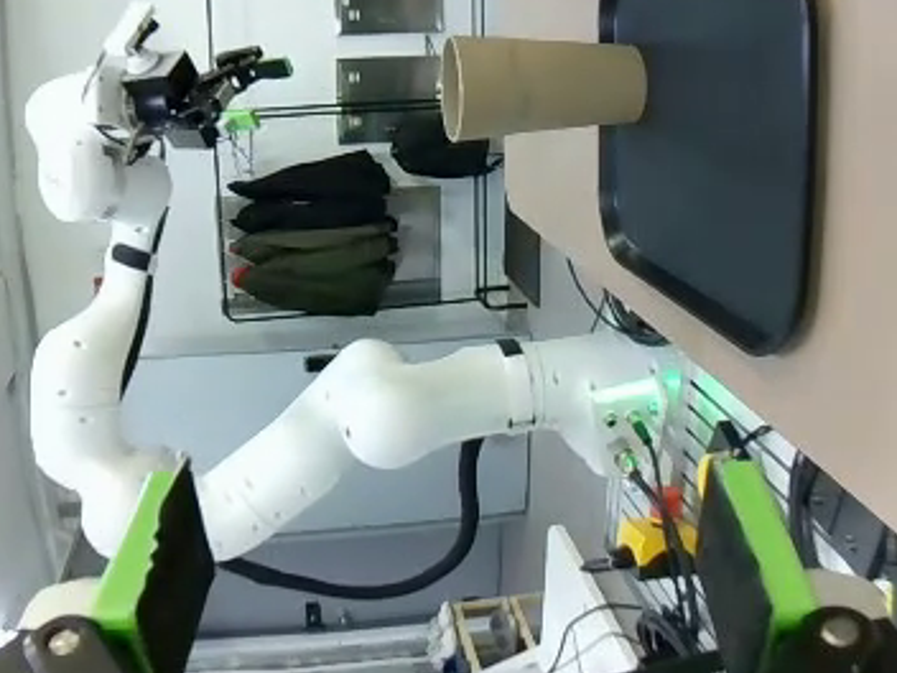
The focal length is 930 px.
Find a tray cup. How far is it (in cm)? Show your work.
Position in the image: (544, 87)
Edge pixels: (542, 42), (542, 131)
Size in pixels = 131 − 42 = 89 px
Actual size ≈ 6.9 cm
Depth = focal length × actual size / size in pixels = 930 × 6.9 / 89 = 72.1 cm
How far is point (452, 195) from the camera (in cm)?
444.6
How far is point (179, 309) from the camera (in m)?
4.467
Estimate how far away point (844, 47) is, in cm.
46.8
